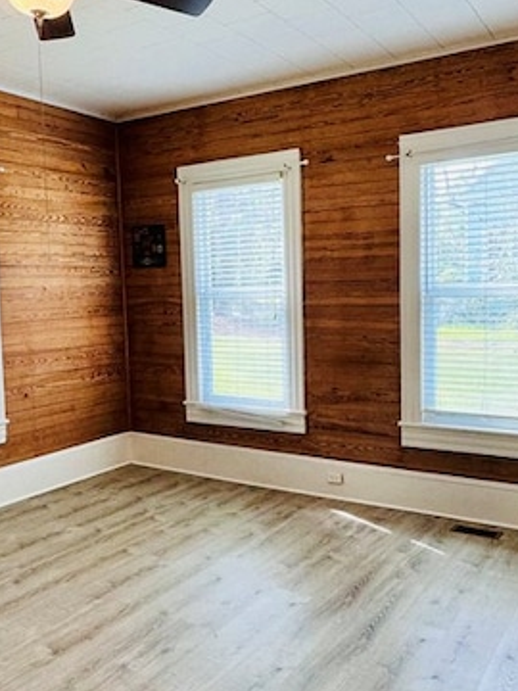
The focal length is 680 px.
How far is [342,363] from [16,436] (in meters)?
2.36

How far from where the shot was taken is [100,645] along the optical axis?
9.49ft

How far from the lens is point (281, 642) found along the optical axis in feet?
9.47

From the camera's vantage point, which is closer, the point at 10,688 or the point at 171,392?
the point at 10,688

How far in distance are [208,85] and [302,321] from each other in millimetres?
1764

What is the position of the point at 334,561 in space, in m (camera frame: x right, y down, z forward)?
(0.42, 1.18, 3.70)

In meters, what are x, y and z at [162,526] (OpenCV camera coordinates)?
(-0.60, 1.14, 4.28)

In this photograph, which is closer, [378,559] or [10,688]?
[10,688]

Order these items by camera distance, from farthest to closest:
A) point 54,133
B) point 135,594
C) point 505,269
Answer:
point 54,133 → point 505,269 → point 135,594

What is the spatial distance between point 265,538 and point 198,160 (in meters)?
2.82

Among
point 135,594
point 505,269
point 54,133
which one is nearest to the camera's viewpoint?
point 135,594

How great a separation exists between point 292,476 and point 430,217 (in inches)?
81.5

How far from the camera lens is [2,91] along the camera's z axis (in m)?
4.63

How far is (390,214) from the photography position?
4.35 m

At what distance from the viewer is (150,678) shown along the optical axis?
2.65m

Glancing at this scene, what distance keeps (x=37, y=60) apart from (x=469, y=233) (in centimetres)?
283

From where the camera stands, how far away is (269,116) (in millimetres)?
4777

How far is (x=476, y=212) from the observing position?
4042 mm

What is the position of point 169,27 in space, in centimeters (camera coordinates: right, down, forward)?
(-47, -169, 360)

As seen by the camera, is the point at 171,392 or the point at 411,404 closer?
the point at 411,404

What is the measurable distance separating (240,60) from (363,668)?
3.45 m

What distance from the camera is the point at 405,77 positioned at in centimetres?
423

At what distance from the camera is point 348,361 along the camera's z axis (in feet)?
15.2
